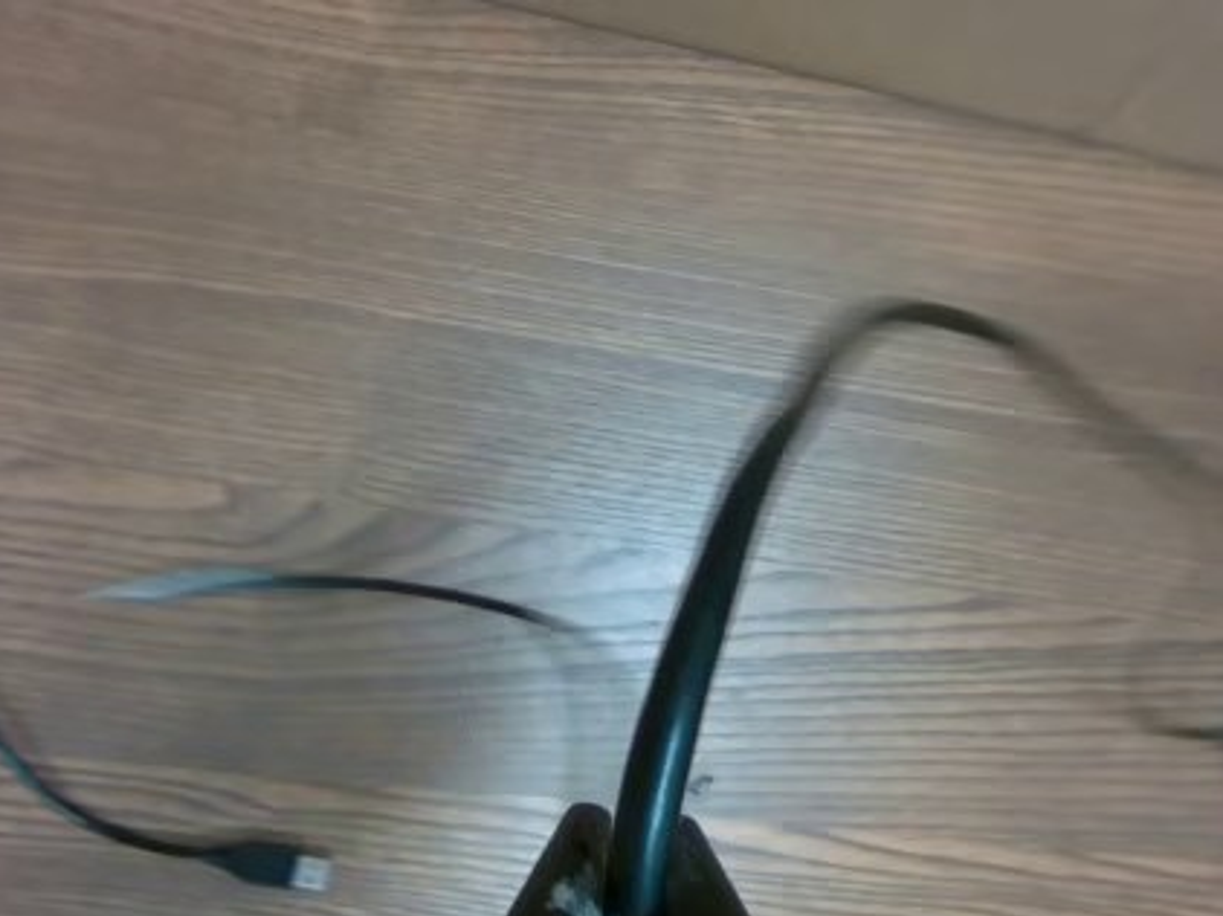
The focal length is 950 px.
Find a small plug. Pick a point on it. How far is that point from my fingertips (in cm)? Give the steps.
Where the fingertips would meet: pixel (637, 856), depth ≈ 9.5 cm
Small plug: pixel (268, 865), depth ≈ 39.2 cm
Ahead = object depth - fingertip depth = 39.2 - 9.5 = 29.7 cm
Right of the fingertips ≈ -15.8 cm
Down from the fingertips ≈ 10.9 cm
Distance = √(ahead² + right² + down²) = √(29.7² + (-15.8)² + 10.9²) = 35.4 cm
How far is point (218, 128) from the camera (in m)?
0.429
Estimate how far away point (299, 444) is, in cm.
42.1
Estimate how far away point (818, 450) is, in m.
0.466
